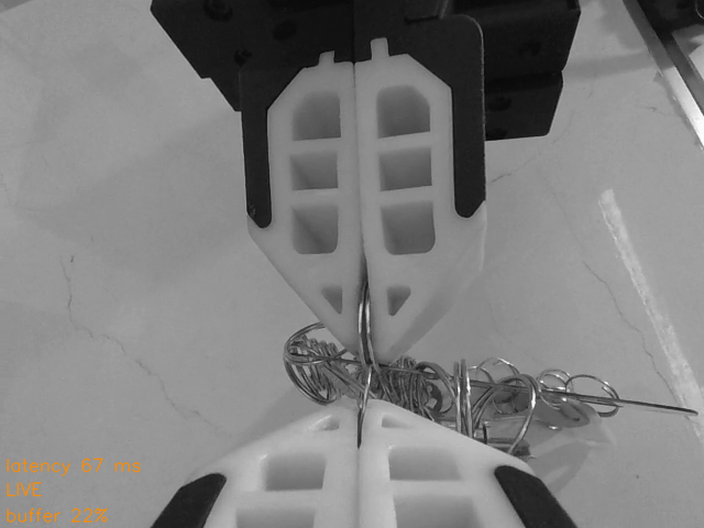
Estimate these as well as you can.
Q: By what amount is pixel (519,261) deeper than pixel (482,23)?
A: Depth difference is 16.0 cm.
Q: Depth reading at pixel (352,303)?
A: The depth is 9.1 cm.
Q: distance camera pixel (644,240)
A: Looks like 25.2 cm.
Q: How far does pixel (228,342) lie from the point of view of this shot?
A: Maybe 30.2 cm.
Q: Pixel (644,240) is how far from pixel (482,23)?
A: I'd say 20.6 cm.
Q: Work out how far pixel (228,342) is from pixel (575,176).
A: Around 25.7 cm.
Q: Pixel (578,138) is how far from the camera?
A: 28.6 cm or so.
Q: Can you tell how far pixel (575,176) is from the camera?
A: 27.7 cm.
